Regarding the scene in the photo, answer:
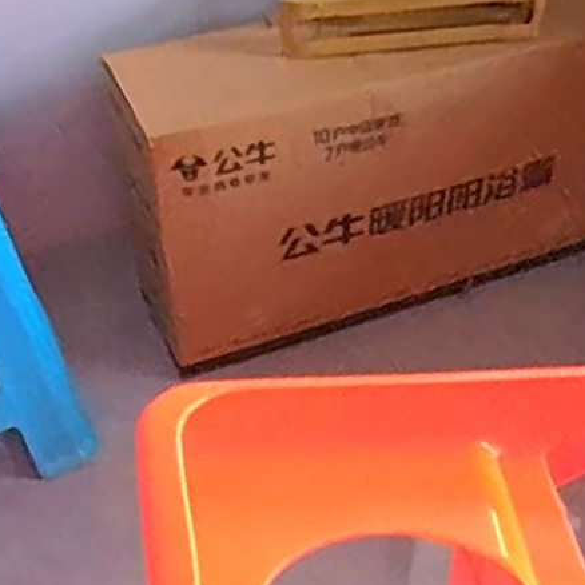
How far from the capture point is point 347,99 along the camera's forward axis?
997mm

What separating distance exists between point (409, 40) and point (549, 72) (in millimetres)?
179

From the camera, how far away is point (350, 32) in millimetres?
1021

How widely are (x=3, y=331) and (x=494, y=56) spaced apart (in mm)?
602

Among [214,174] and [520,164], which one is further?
[520,164]

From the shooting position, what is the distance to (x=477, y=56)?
1.02 m

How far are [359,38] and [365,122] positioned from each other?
0.318ft

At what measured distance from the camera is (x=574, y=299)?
1213 millimetres

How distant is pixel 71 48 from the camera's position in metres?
1.42

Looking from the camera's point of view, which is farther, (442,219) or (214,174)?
(442,219)

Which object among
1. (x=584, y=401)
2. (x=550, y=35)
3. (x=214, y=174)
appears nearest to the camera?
(x=584, y=401)

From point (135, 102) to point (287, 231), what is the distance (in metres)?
0.21

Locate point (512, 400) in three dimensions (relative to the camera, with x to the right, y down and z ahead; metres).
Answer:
(0.117, 0.057, 0.490)

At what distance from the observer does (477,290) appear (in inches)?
49.71

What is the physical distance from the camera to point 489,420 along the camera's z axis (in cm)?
49.4

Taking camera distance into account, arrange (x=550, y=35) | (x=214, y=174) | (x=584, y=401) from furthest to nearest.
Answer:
(x=550, y=35)
(x=214, y=174)
(x=584, y=401)

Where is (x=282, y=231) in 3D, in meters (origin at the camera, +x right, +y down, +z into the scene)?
(-0.011, -0.067, 1.023)

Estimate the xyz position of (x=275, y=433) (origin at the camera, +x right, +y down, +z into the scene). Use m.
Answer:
(-0.009, 0.073, 0.481)

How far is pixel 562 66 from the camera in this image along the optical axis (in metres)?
1.08

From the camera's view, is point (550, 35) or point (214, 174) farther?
point (550, 35)

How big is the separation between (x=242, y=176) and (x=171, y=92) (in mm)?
134

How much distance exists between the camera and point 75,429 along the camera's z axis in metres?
1.01

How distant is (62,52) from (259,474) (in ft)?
3.60
